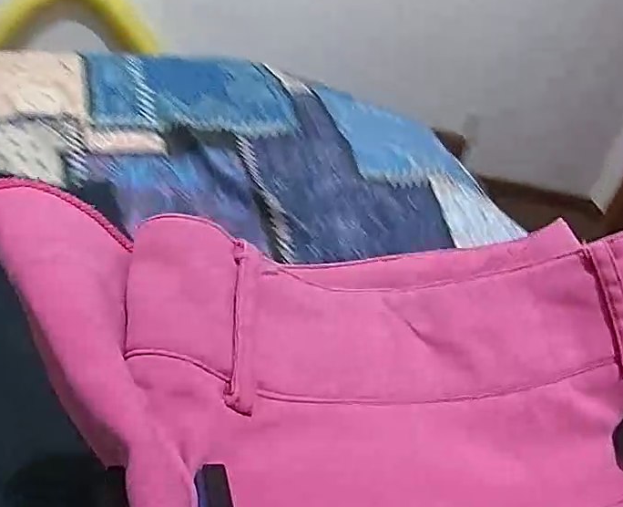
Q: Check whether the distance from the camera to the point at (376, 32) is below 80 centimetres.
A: No.
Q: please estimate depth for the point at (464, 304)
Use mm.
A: Its depth is about 198 millimetres.
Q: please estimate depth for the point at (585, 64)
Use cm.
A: 182.1 centimetres from the camera.
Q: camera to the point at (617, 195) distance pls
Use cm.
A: I'd say 217.4 centimetres.
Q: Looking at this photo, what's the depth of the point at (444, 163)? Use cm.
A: It's about 69.5 centimetres away.
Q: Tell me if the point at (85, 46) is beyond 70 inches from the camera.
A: No.
